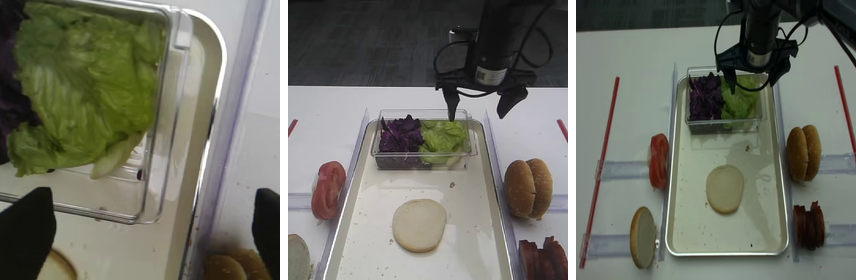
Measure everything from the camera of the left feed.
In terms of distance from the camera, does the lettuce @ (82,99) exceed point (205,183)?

no

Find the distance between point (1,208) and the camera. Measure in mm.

~256 millimeters

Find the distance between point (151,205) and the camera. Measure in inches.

~9.5 inches

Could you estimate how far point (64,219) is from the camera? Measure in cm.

~25.2 centimeters

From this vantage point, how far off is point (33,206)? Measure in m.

~0.104 meters

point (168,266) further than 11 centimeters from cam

yes

